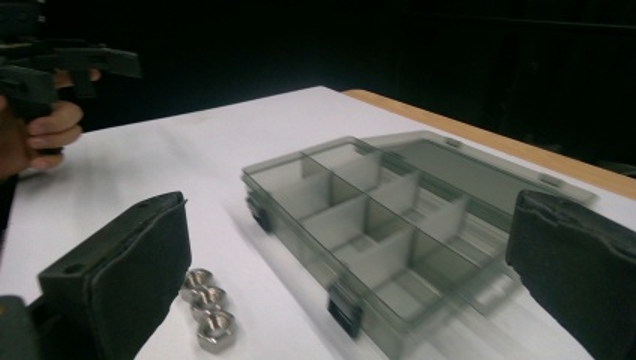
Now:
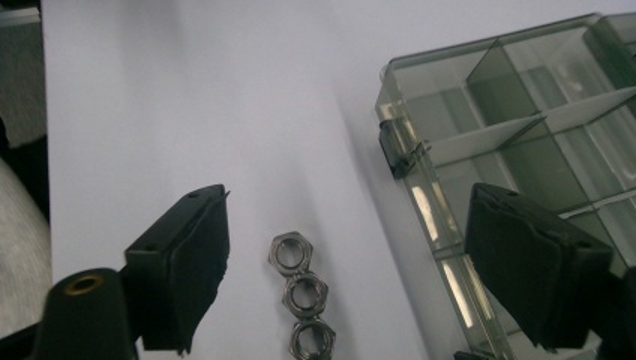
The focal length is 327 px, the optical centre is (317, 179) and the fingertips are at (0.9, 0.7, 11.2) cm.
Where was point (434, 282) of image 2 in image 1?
[305, 278]
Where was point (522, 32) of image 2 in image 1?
[314, 148]
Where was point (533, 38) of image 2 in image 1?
[323, 150]
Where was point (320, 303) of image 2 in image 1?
[220, 298]
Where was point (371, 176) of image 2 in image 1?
[252, 238]
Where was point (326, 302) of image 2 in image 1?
[225, 300]
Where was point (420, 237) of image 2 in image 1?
[292, 259]
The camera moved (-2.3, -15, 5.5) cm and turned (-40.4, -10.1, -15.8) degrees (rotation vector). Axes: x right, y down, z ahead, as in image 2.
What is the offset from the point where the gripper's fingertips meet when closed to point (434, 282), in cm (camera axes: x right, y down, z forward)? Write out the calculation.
Match in image 1: (305, 278)
Lens distortion: small
With the camera's turn undone = (305, 278) rotated by (40.4, 10.1, 15.8) degrees = (372, 40)
Parallax in y = 40 − 282 = -242 px
Pixels from centre = 40 − 179 = -139 px
Depth = (focal length × move down − pixels from centre × move ahead) ÷ parallax = (327 × (-15) − (-139) × 5.5) ÷ (-242) = (-4905 − (-764.5)) ÷ (-242) = -4140.5 ÷ (-242) = 17.1 cm
Right of the camera = (x − centre x) × depth ÷ focal length = (434 − 317) × 17.1 ÷ 327 = 6.1 cm
Down from the camera = (y − centre y) × depth ÷ focal length = (282 − 179) × 17.1 ÷ 327 = 5.4 cm
From the fingertips = (right, down, depth) − fingertips = (6.1, 5.4, 17.1) − (0.9, 0.7, 11.2) = (5.2, 4.7, 5.9) cm
Between the fingers? no
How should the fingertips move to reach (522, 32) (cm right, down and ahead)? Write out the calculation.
Match in image 1: (314, 148)
Lens distortion: small
With the camera's turn undone = (314, 148) rotated by (40.4, 10.1, 15.8) degrees = (441, -147)
Parallax in y = -147 − 32 = -179 px
Pixels from centre = -147 − 179 = -326 px
Depth = (focal length × move down − pixels from centre × move ahead) ÷ parallax = (327 × (-15) − (-326) × 5.5) ÷ (-179) = (-4905 − (-1793)) ÷ (-179) = -3112 ÷ (-179) = 17.4 cm
Right of the camera = (x − centre x) × depth ÷ focal length = (522 − 317) × 17.4 ÷ 327 = 10.9 cm
Down from the camera = (y − centre y) × depth ÷ focal length = (32 − 179) × 17.4 ÷ 327 = -7.8 cm
From the fingertips = (right, down, depth) − fingertips = (10.9, -7.8, 17.4) − (0.9, 0.7, 11.2) = (10.0, -8.5, 6.2) cm
Between the fingers? no
